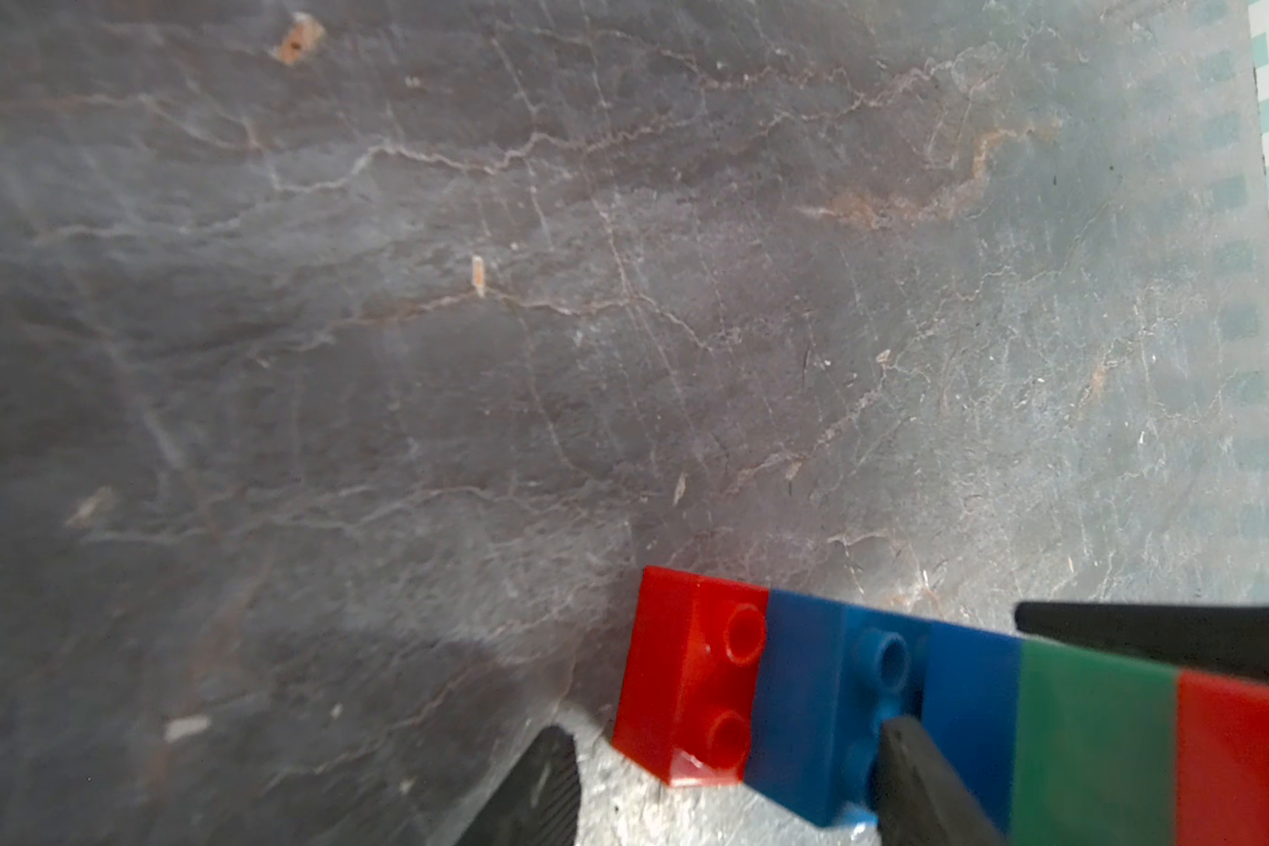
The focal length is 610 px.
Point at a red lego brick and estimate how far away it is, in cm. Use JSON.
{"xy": [698, 637], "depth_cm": 10.5}
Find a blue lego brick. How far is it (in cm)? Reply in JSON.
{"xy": [844, 656], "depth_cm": 9.9}
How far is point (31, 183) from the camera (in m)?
0.073
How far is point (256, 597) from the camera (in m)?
0.083
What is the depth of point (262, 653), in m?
0.083
